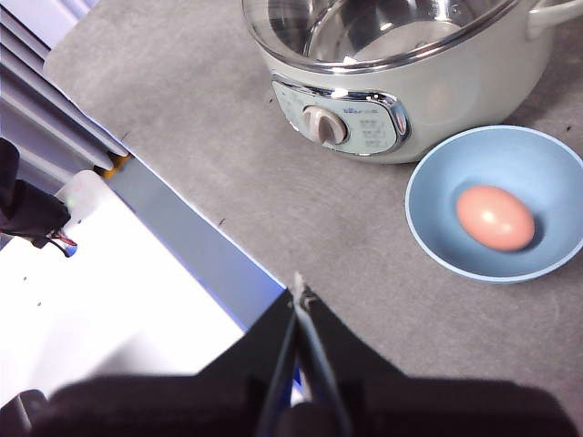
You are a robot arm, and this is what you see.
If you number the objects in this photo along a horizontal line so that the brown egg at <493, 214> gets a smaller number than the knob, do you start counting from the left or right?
right
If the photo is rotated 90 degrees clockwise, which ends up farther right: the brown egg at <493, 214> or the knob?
the knob
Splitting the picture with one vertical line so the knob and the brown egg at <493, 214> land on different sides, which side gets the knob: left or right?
left
